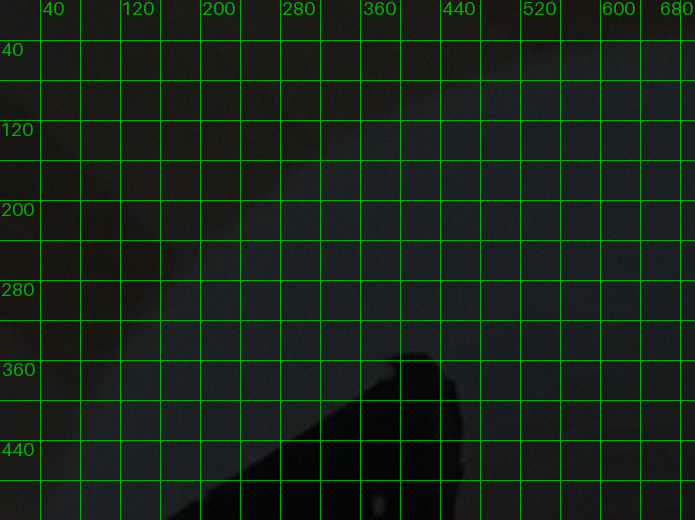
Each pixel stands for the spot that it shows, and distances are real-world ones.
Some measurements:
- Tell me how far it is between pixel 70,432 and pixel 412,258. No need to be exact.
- 104 mm
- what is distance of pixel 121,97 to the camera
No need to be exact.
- 275 mm
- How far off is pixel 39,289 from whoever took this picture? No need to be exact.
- 293 mm
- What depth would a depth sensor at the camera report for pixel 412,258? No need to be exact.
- 234 mm
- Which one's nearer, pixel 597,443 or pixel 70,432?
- pixel 597,443
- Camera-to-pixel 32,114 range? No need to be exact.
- 290 mm
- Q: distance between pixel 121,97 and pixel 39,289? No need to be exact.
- 52 mm
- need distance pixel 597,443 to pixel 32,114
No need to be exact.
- 160 mm
